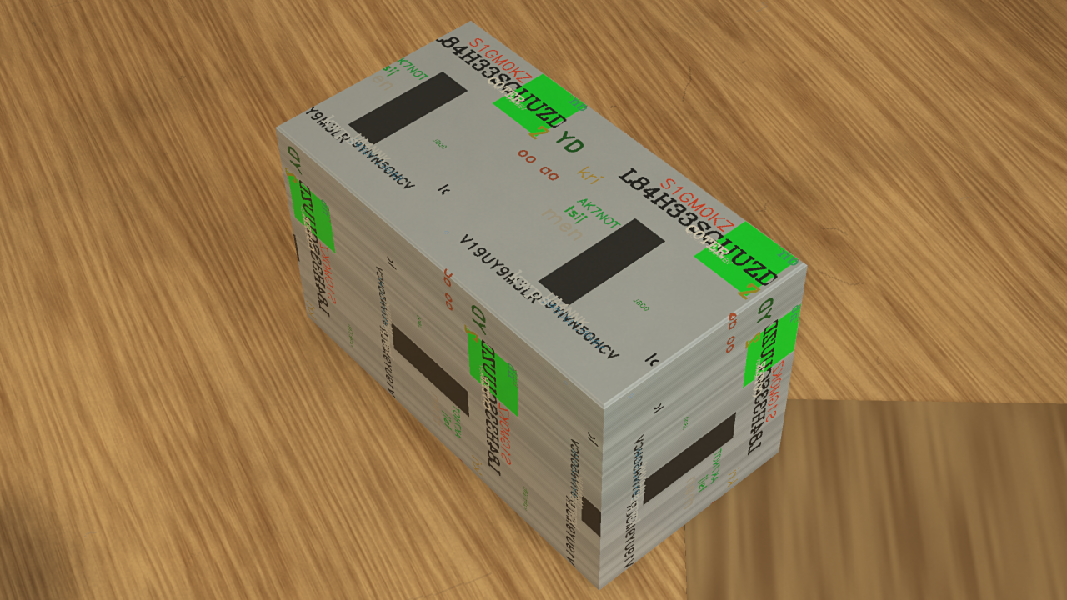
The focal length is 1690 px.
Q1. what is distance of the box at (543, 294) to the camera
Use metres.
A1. The depth is 0.397 m.

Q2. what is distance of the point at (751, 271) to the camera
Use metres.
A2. The depth is 0.401 m.

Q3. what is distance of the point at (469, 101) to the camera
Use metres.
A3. The depth is 0.444 m.

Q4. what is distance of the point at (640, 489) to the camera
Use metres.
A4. The depth is 0.411 m.

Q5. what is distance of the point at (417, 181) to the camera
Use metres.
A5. The depth is 0.423 m.

